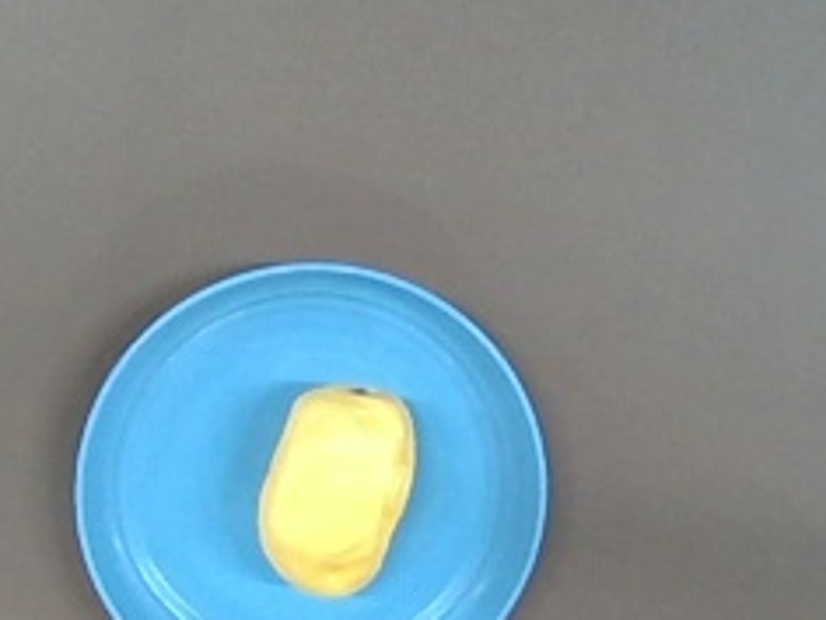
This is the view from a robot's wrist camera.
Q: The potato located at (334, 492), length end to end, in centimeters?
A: around 8.8 centimeters
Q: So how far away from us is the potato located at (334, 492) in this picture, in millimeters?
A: around 544 millimeters
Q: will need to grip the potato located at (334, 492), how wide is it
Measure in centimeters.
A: around 5.7 centimeters
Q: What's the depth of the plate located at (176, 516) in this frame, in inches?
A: around 23.0 inches
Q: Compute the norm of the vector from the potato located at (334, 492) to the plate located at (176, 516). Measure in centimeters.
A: around 7.8 centimeters
